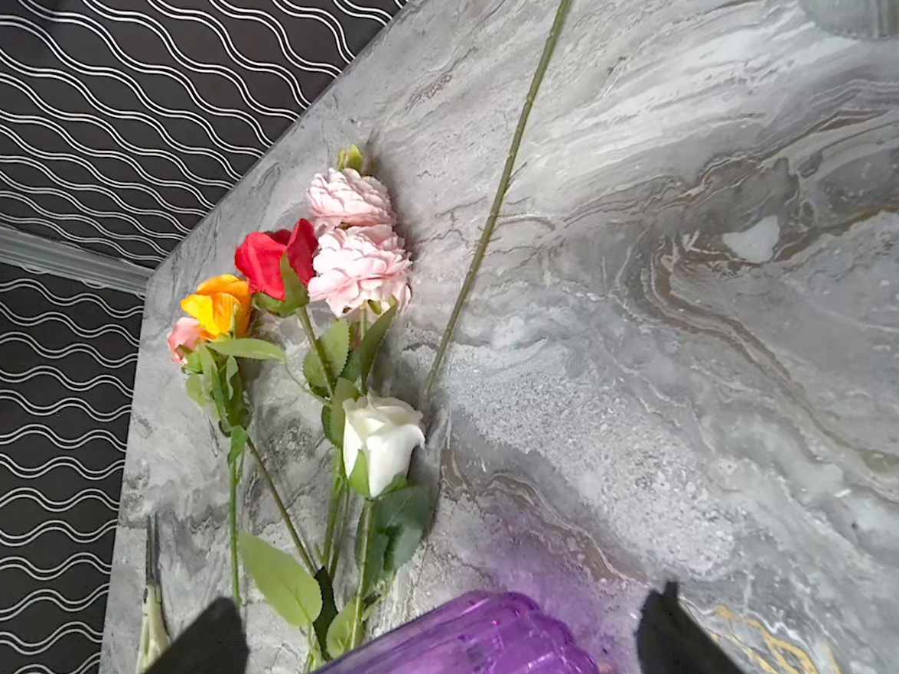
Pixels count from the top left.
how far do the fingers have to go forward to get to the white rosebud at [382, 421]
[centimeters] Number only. 19.0
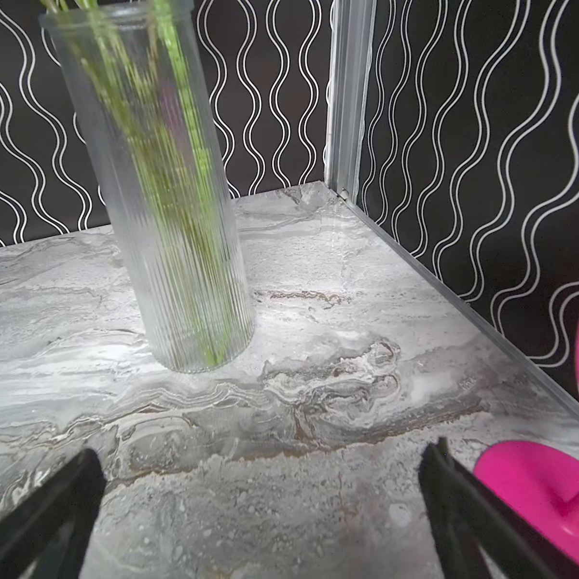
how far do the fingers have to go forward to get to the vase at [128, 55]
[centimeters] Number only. 10.1
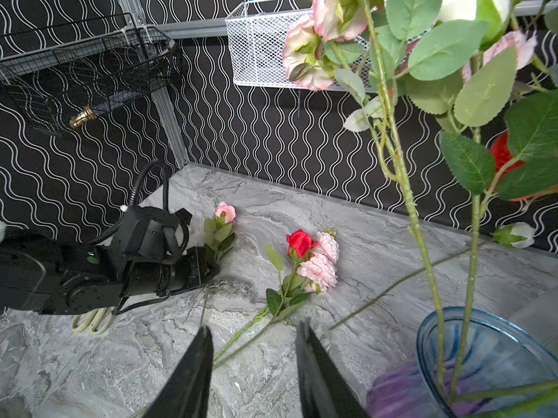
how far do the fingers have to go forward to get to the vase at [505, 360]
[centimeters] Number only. 5.4
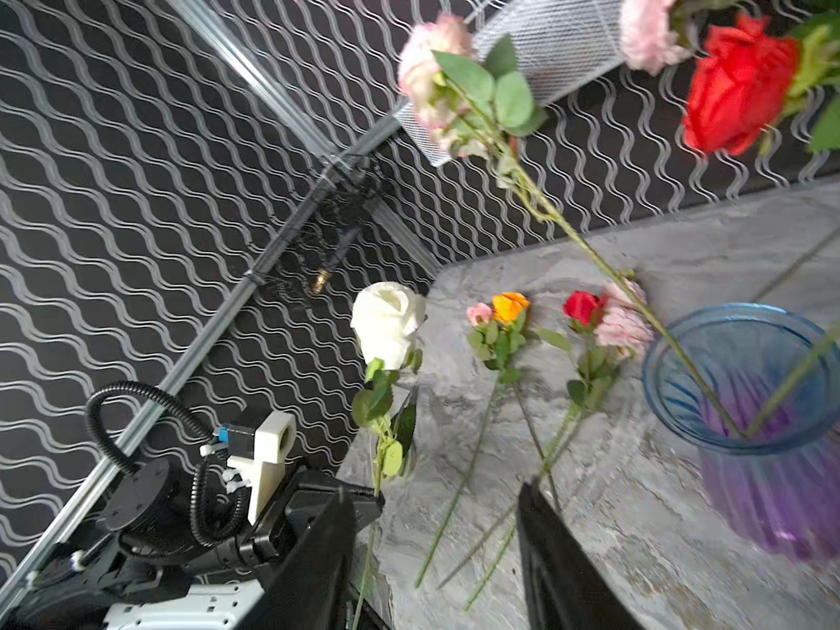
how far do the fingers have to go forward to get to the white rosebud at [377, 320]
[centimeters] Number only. 17.8
